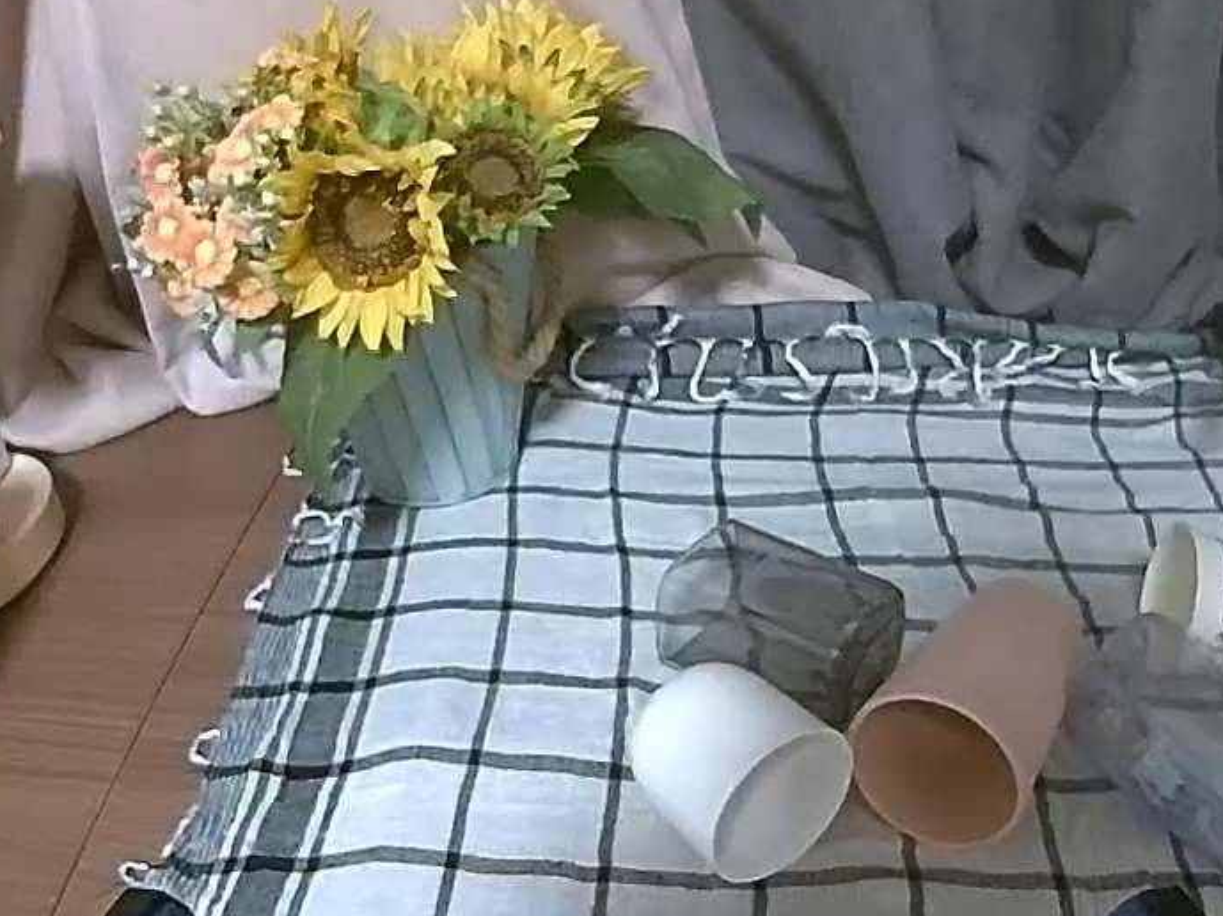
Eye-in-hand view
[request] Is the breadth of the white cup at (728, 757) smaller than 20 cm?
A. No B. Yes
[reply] B. Yes
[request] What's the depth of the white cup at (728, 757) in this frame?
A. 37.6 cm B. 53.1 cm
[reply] A. 37.6 cm
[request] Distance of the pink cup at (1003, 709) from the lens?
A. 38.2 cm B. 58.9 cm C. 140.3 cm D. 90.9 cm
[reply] A. 38.2 cm
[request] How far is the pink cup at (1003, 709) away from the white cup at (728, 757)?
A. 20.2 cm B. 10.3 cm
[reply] B. 10.3 cm
